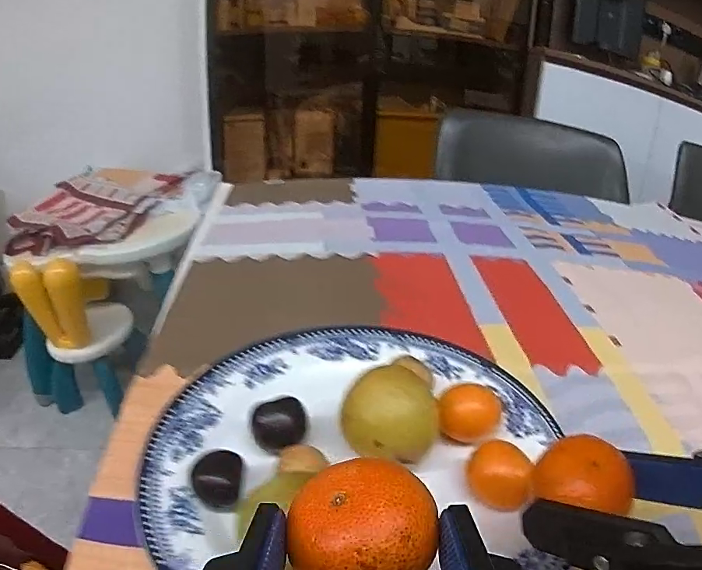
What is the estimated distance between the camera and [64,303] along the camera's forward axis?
1011 millimetres

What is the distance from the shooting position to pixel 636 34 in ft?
4.228

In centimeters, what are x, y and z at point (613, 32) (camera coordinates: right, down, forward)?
(85.4, -92.2, 129.4)

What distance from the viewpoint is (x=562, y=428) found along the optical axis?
0.251 meters

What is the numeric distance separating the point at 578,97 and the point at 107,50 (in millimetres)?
1398

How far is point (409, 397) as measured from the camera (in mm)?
209

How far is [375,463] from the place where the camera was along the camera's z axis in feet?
0.393

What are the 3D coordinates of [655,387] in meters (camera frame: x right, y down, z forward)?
(0.219, 0.062, 0.289)

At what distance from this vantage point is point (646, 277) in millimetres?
457

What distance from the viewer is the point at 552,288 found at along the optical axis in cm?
40.5

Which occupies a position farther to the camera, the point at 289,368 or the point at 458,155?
the point at 458,155

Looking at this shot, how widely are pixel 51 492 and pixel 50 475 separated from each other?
2.42 inches

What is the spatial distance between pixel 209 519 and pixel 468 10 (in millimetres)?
1406

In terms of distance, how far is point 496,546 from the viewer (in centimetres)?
17.6

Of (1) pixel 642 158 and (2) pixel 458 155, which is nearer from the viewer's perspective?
(2) pixel 458 155

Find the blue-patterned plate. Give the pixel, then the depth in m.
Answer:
(170, 435), 0.223 m

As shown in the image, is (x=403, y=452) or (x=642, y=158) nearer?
(x=403, y=452)

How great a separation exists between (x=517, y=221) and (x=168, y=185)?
108.9cm
